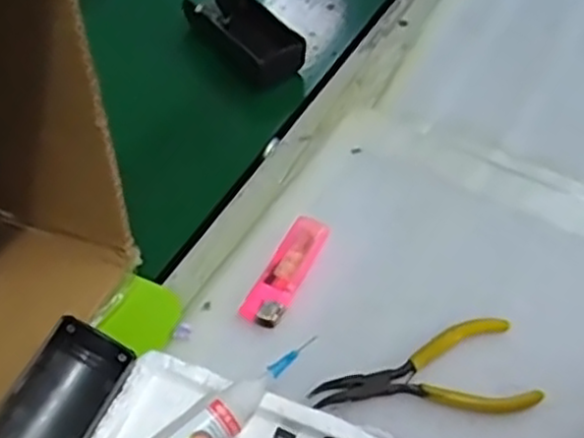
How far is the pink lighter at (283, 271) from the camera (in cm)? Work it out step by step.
Endpoints: (318, 221), (254, 322)
Actual size ≈ 7.0 cm
Size in pixels = √((318 − 254)² + (322 − 221)²) = 120 px
Focal length ≈ 740 px
Distance = focal length × actual size / size in pixels = 740 × 7.0 / 120 = 43.2 cm
